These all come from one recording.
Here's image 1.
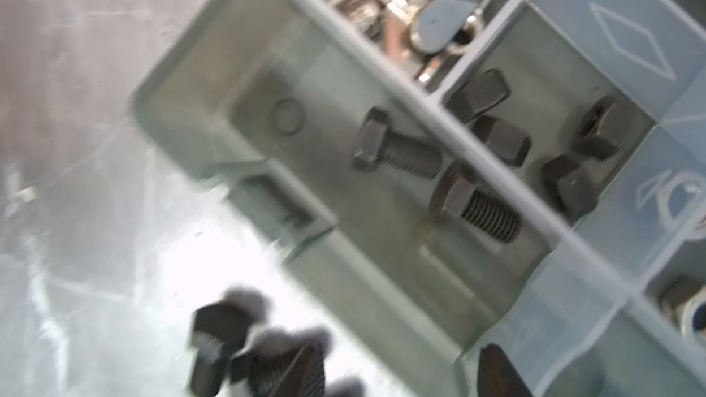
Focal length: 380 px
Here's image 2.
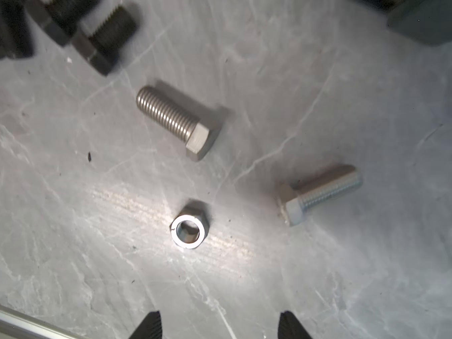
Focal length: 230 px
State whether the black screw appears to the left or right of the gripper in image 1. Right
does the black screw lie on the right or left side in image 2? Left
